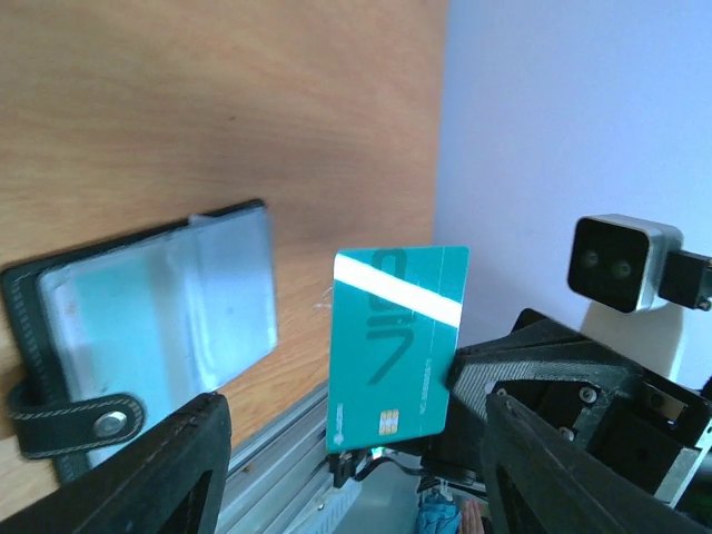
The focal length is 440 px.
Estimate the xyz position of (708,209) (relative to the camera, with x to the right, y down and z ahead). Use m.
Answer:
(0.493, -0.075, 0.597)

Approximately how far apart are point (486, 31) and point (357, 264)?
0.681 m

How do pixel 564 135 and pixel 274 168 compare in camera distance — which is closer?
pixel 274 168

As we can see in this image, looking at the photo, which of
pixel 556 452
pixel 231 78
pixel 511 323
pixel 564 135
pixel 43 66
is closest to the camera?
pixel 556 452

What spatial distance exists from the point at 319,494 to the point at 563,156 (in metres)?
0.579

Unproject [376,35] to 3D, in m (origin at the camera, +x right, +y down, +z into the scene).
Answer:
(0.024, -0.226, 0.428)

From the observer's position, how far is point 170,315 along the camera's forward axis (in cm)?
21.2

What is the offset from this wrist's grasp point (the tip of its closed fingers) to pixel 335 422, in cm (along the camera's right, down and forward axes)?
(-0.7, 2.7, 7.3)

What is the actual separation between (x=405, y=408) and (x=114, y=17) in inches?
7.95

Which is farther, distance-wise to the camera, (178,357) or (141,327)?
(178,357)

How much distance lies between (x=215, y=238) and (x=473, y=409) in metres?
0.154

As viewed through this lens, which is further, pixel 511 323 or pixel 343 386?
pixel 511 323

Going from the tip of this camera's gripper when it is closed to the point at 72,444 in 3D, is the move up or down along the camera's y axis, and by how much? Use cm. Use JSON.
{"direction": "down", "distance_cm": 3.1}

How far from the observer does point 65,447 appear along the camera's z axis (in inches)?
6.04

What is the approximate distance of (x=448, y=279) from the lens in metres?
0.164

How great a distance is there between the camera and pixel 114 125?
185 mm

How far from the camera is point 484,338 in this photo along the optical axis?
74.6 centimetres

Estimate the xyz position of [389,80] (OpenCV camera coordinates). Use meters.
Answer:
(0.041, -0.200, 0.475)

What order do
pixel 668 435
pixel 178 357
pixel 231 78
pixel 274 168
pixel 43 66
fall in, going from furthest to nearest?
1. pixel 274 168
2. pixel 231 78
3. pixel 178 357
4. pixel 668 435
5. pixel 43 66

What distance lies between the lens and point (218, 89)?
240mm

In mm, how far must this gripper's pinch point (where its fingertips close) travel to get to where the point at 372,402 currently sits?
78

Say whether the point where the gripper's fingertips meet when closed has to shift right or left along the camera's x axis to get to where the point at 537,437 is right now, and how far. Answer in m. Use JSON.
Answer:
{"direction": "right", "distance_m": 0.031}

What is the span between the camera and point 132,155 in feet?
0.639

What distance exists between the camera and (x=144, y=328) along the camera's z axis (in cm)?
19.9

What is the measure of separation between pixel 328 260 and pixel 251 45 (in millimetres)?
181

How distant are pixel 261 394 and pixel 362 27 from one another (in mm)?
331

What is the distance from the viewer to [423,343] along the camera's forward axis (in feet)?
0.555
